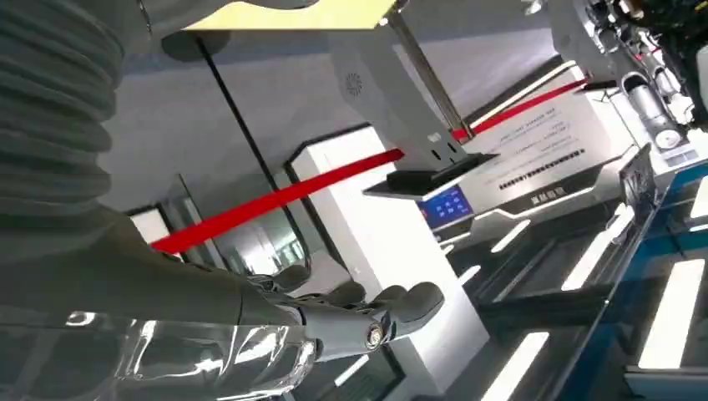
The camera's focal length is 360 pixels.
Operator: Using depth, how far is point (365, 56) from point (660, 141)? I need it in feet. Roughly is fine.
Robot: about 4 feet
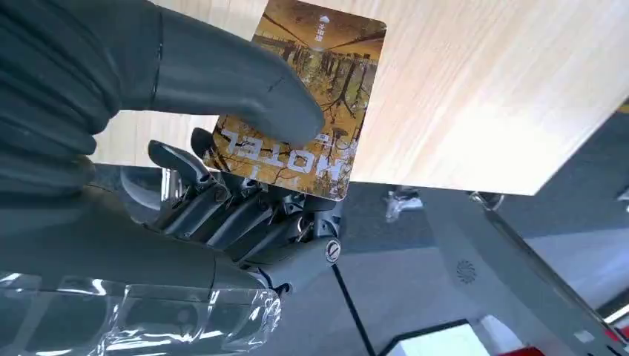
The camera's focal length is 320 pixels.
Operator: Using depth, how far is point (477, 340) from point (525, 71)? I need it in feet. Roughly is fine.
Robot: about 13 feet
